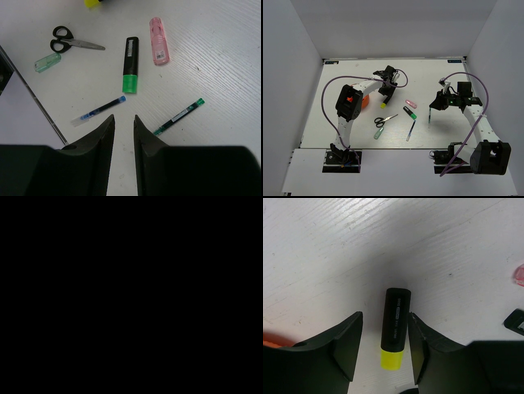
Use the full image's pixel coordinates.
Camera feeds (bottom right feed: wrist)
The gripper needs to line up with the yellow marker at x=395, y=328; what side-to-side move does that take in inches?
0.4 inches right.
